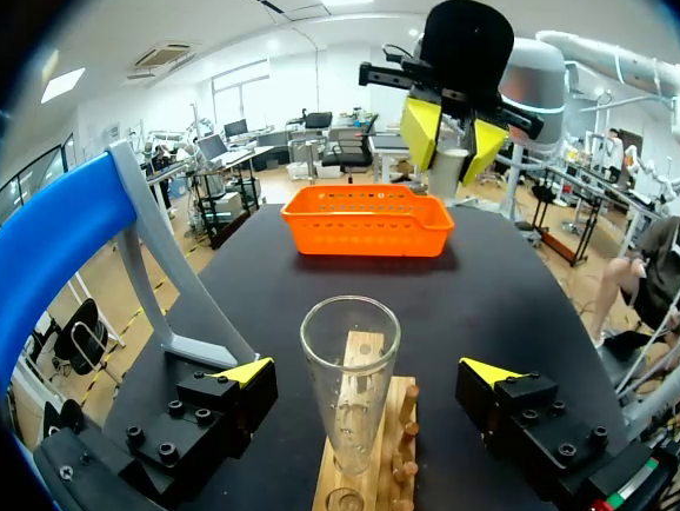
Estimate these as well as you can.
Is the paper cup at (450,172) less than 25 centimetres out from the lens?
yes
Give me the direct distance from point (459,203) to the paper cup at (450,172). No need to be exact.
244 centimetres
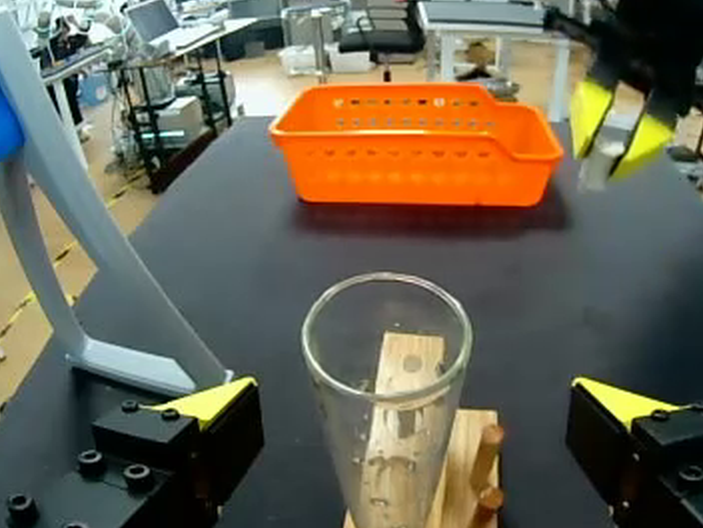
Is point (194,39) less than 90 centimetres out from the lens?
no
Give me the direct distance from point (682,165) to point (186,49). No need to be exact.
255 centimetres
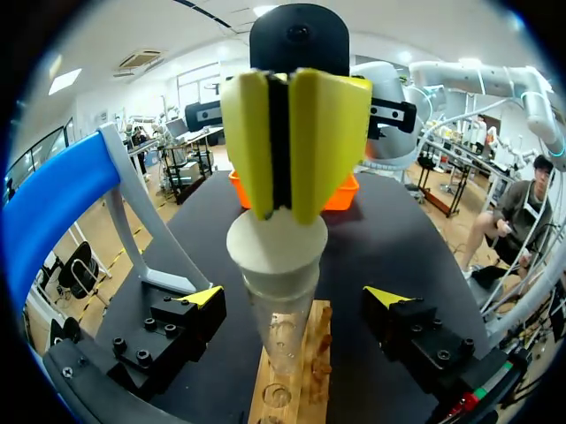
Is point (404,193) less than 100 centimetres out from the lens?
yes
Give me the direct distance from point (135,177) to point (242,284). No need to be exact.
22 centimetres
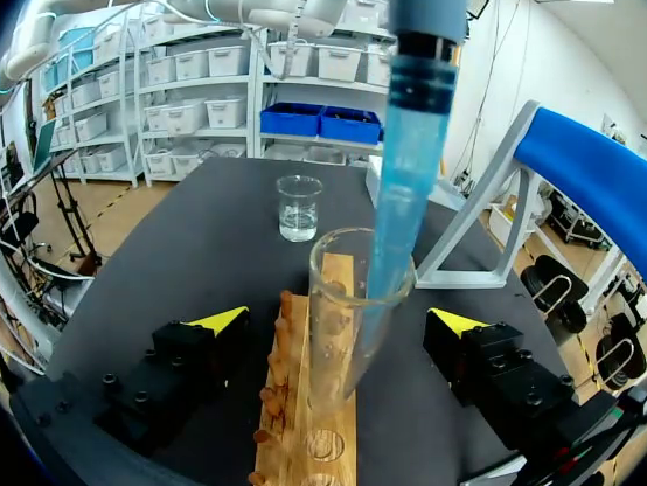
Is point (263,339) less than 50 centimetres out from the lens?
yes
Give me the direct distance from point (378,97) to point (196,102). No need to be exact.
155 centimetres
